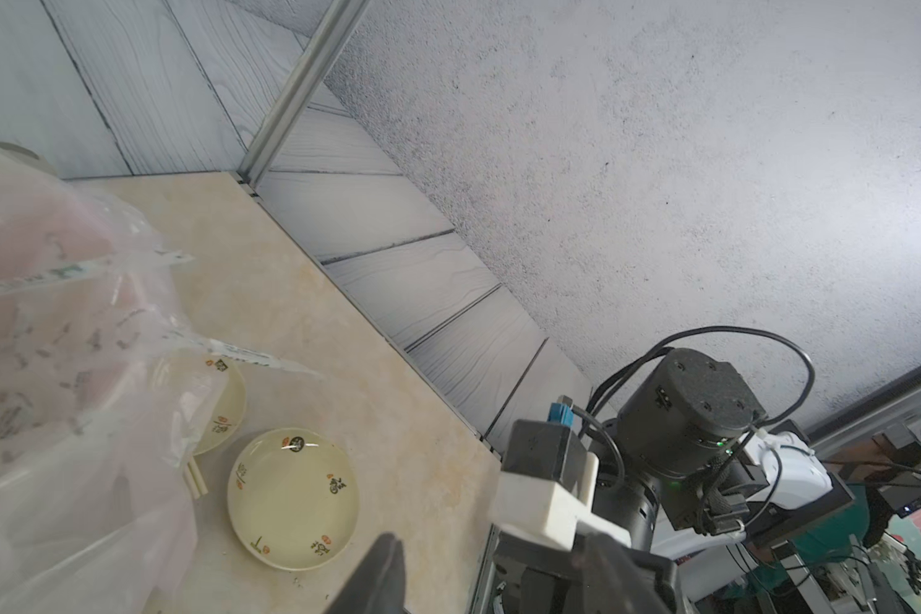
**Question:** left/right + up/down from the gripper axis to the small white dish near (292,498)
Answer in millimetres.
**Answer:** Left 212 mm, then down 294 mm.

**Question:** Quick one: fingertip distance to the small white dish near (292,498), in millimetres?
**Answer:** About 446 mm.

